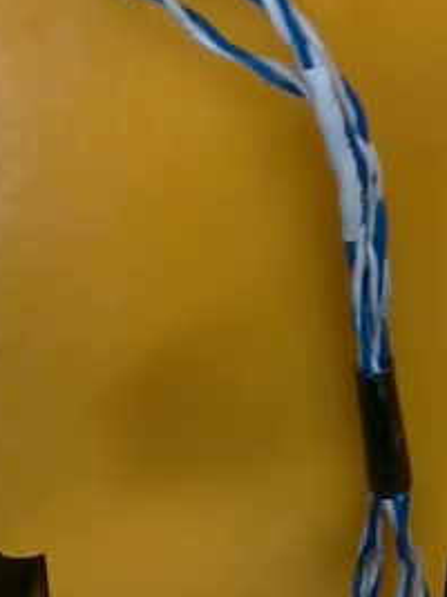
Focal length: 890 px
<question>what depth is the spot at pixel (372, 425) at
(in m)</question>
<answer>~0.119 metres</answer>
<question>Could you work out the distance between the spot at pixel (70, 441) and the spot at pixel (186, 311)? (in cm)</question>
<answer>~2.7 centimetres</answer>
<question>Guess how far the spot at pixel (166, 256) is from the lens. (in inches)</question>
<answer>~4.5 inches</answer>
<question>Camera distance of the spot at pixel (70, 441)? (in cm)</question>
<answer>~12.9 centimetres</answer>
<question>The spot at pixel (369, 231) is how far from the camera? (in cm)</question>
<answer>~10.6 centimetres</answer>
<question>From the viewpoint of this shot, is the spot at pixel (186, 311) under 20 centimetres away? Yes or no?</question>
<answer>yes</answer>
